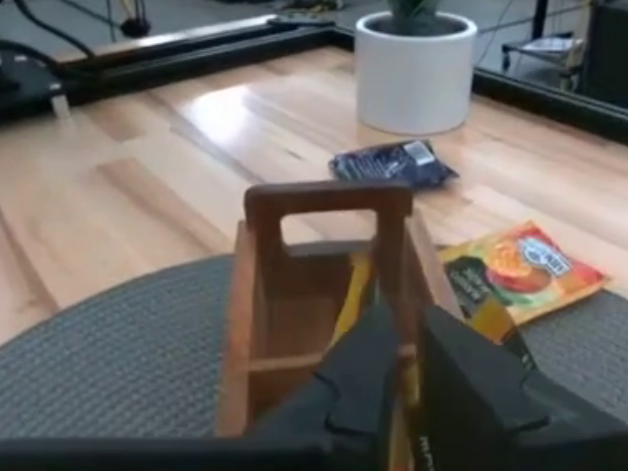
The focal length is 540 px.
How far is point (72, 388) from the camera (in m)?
0.215
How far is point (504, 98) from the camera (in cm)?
47.9
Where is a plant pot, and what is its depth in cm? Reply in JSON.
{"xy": [411, 68], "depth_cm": 39.5}
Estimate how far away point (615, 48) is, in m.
2.055
